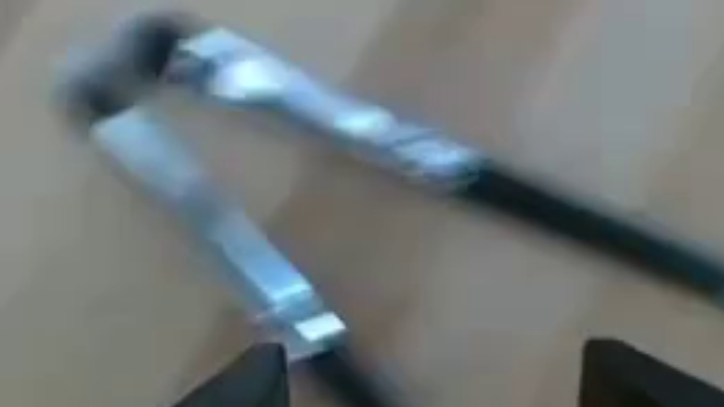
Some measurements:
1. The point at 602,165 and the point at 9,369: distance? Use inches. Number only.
3.4
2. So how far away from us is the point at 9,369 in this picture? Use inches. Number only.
4.5
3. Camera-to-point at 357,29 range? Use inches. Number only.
4.9
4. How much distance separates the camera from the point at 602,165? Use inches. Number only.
5.2
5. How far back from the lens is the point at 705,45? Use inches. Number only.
5.4
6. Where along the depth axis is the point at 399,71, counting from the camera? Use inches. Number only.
5.0
